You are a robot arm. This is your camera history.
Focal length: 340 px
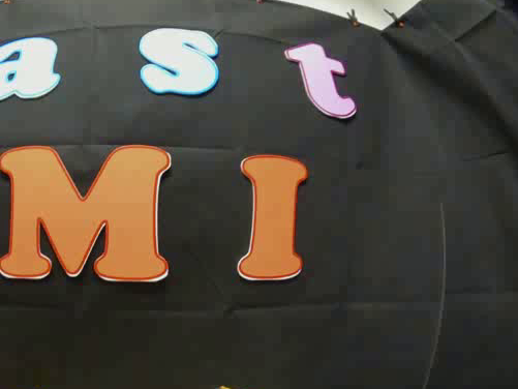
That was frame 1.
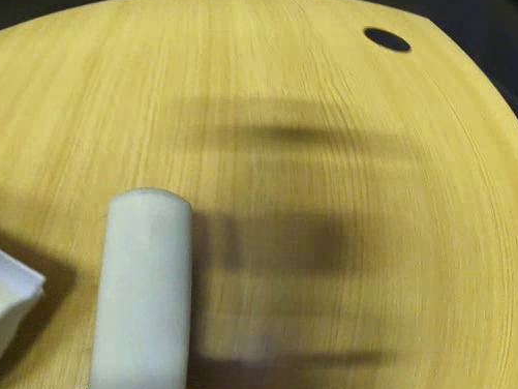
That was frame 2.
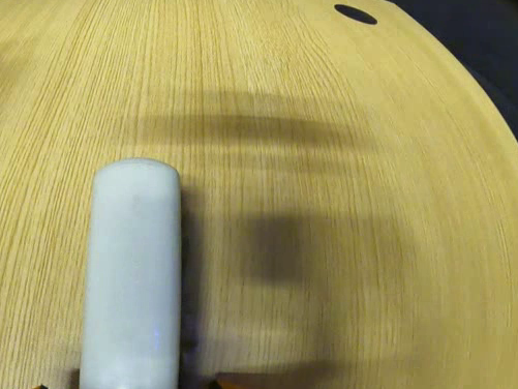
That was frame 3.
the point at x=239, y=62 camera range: 231 mm.
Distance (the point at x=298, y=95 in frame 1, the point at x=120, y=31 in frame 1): 456 mm.
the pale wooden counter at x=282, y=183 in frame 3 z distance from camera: 183 mm.
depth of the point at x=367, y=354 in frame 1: 765 mm.
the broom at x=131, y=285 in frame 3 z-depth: 105 mm.
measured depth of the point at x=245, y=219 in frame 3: 169 mm.
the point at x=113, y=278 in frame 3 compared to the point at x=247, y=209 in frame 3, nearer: The point at x=113, y=278 in frame 3.
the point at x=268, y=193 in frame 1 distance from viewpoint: 734 mm.
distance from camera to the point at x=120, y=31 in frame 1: 671 mm.
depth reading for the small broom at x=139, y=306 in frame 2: 107 mm.
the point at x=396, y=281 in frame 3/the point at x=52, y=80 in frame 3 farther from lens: The point at x=52, y=80 in frame 3.
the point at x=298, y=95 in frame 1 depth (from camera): 810 mm.
